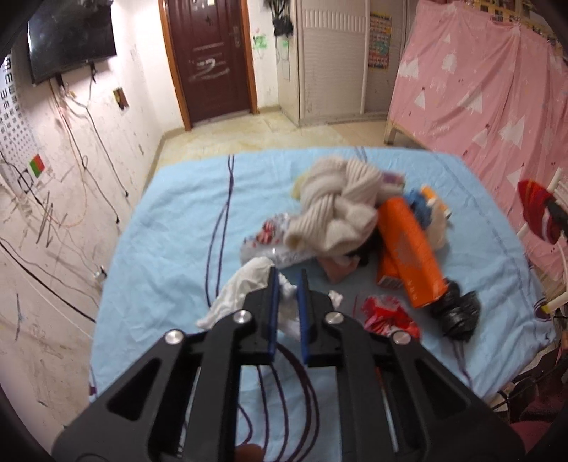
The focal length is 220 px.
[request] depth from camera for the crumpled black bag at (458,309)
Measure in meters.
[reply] I'd say 0.122 m.
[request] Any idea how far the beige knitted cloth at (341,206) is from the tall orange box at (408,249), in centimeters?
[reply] Somewhere around 6.4 cm.
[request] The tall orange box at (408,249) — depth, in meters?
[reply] 0.151 m.
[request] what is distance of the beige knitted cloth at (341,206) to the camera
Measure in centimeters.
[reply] That's 15.9 cm.
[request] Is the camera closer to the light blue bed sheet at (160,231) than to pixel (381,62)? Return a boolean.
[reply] True
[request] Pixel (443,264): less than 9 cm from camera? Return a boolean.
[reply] False
